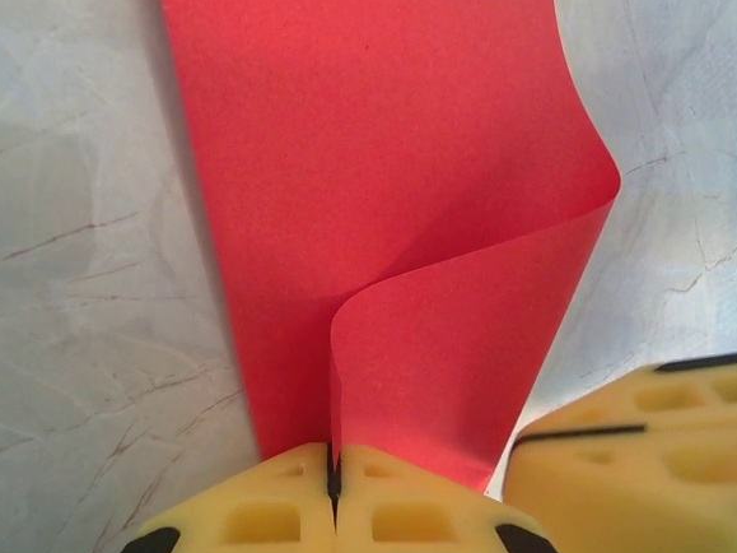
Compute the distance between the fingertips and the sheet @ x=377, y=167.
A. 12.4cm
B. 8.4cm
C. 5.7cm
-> C. 5.7cm
